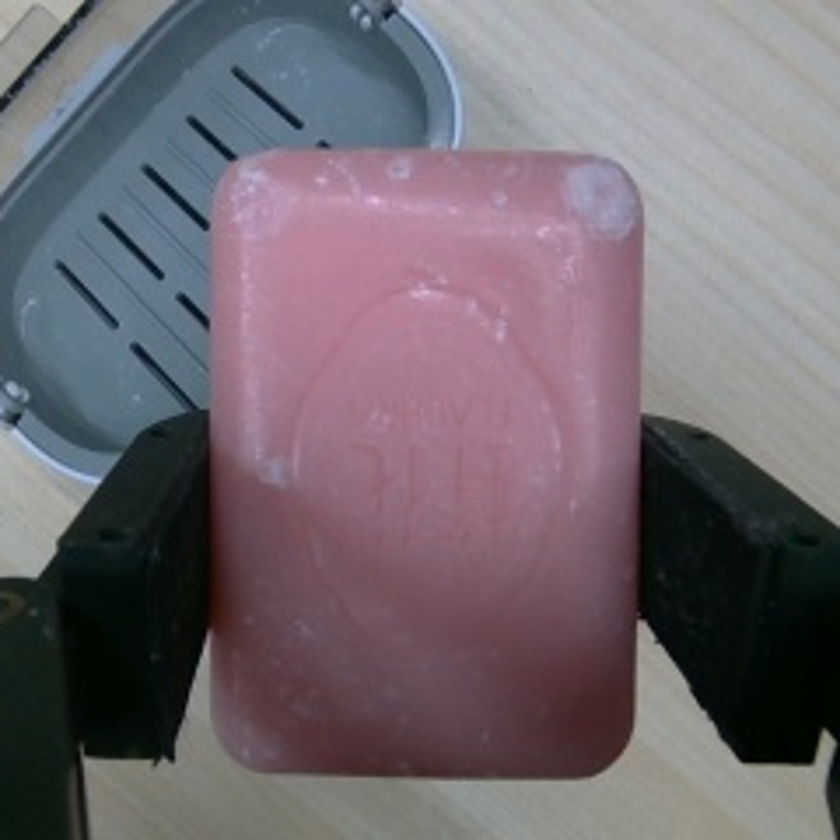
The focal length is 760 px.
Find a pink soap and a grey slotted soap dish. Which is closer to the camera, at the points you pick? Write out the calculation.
Pink soap: pixel (428, 271), depth ≈ 8.4 cm
Grey slotted soap dish: pixel (57, 253), depth ≈ 19.5 cm
Comparison: 8.4 < 19.5
Closer to the camera: pink soap
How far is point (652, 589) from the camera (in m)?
0.089
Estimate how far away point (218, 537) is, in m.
0.089
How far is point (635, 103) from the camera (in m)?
0.213
